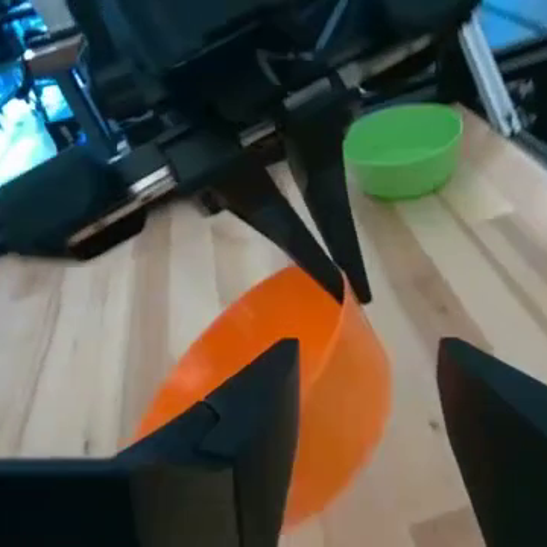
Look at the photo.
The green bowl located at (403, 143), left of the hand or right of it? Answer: right
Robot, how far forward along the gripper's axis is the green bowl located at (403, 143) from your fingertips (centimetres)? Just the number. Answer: 44.2
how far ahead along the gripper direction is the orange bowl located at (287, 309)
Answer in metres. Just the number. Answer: 0.109
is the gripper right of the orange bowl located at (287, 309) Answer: Yes
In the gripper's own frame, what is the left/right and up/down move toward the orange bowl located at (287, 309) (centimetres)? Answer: left by 2.8, down by 3.4
